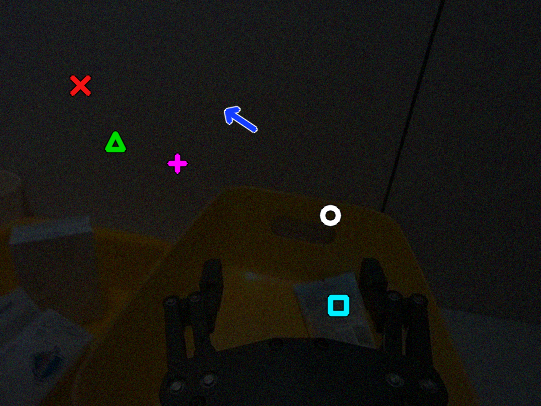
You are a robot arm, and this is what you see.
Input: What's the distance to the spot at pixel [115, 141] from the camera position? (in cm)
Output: 39.7
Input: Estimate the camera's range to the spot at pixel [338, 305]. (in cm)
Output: 34.5
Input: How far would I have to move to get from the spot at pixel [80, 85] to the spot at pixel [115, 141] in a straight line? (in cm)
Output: 7.1
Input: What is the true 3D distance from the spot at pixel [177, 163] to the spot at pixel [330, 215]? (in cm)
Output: 19.2
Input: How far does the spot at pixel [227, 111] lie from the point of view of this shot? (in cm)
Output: 36.5
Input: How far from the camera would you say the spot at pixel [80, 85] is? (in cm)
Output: 37.4
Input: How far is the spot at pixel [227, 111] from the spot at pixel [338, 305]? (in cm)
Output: 24.0
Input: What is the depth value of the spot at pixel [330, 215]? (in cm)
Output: 39.2
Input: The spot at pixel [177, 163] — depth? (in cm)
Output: 39.8
